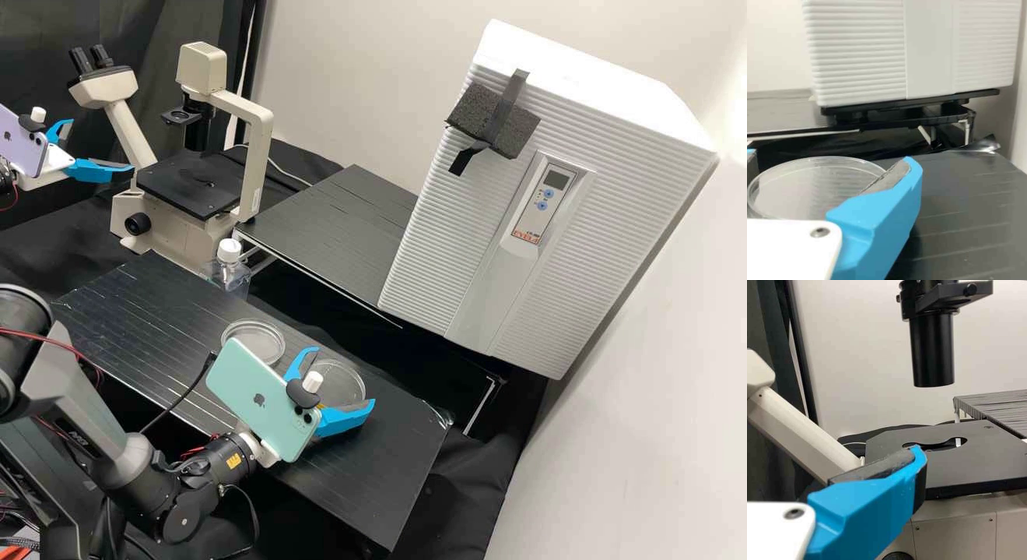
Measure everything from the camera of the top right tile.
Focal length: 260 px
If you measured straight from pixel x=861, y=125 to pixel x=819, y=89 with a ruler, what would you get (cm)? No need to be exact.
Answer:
About 11 centimeters
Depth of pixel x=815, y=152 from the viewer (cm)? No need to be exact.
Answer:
About 80 centimeters
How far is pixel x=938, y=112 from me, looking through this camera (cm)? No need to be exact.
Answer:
About 46 centimeters
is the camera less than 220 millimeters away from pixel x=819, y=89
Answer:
No
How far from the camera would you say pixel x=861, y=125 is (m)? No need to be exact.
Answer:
About 0.44 meters
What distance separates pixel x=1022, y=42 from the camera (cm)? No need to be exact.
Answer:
About 41 centimeters
